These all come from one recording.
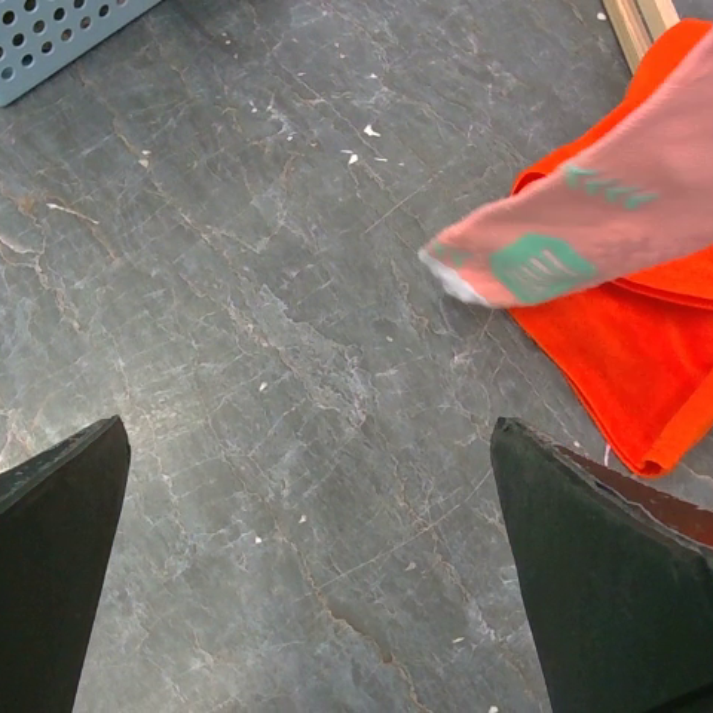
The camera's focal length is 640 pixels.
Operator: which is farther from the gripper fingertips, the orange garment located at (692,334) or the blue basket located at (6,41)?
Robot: the blue basket
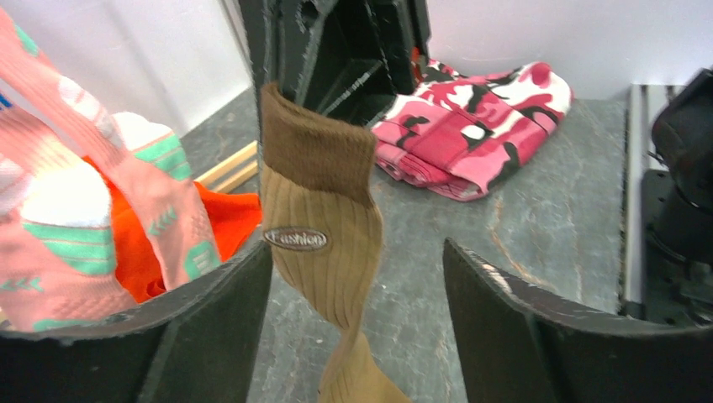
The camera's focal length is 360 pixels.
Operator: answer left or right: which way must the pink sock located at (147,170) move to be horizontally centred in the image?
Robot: right
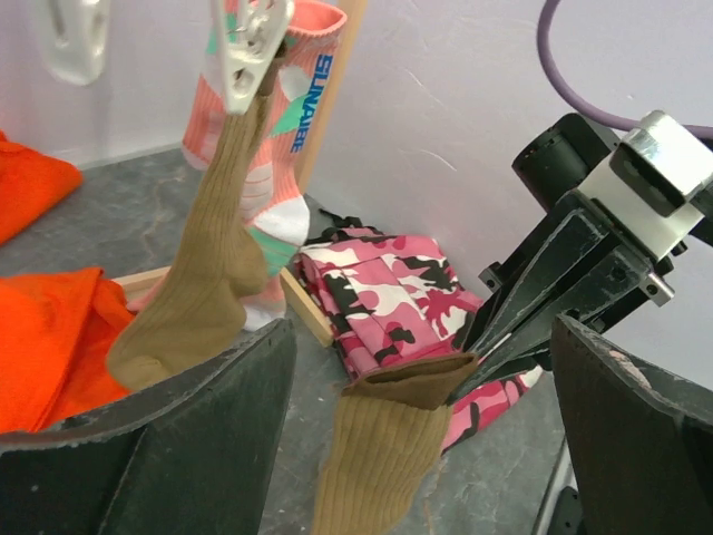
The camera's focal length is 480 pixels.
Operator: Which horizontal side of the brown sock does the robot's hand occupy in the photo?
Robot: right
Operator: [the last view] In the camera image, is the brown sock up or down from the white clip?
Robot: down
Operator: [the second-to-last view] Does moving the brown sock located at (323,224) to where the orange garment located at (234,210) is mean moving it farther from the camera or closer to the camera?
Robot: farther
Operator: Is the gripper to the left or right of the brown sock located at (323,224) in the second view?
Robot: right
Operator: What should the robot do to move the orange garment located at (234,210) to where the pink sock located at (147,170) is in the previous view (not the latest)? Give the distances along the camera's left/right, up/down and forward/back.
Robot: left by 1.9 centimeters, then up by 3.7 centimeters, then back by 15.4 centimeters
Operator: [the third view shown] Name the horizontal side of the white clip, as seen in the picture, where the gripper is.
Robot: right
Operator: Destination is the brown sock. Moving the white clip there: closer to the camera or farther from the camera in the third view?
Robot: farther
